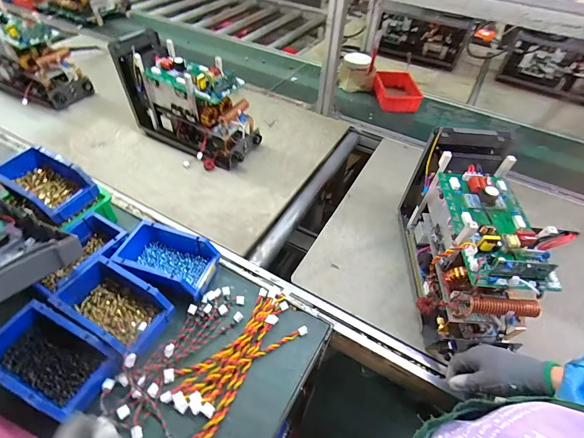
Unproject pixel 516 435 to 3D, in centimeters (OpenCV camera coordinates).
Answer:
(16.0, 15.4, 22.6)

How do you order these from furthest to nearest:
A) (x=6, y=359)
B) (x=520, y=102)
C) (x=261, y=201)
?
(x=520, y=102)
(x=261, y=201)
(x=6, y=359)

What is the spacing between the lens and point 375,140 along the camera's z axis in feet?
3.333

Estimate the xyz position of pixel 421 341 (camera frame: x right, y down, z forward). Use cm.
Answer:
(23.2, 22.0, 57.2)

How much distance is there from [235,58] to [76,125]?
24.37 inches

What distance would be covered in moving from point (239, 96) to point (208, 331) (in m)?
0.783

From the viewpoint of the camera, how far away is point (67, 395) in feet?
1.460

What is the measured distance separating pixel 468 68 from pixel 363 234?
3.408ft

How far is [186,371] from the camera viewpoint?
1.639 ft

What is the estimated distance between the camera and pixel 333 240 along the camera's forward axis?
0.717m

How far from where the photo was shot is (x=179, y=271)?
60.3 cm

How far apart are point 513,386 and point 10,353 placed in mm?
708

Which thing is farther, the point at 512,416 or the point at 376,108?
the point at 376,108

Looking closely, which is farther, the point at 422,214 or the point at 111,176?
the point at 111,176

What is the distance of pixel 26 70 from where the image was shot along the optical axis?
92.0 centimetres

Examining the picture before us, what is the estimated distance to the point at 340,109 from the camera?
1.059 m

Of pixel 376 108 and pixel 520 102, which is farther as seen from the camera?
pixel 520 102

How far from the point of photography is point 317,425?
3.613 ft

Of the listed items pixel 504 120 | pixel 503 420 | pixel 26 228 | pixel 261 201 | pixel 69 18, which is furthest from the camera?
pixel 69 18

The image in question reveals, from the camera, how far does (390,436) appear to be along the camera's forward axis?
1.095 metres

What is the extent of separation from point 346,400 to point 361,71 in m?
1.169

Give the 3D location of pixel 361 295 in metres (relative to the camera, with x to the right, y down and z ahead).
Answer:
(0.135, 0.150, 0.622)

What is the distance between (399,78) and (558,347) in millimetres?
943
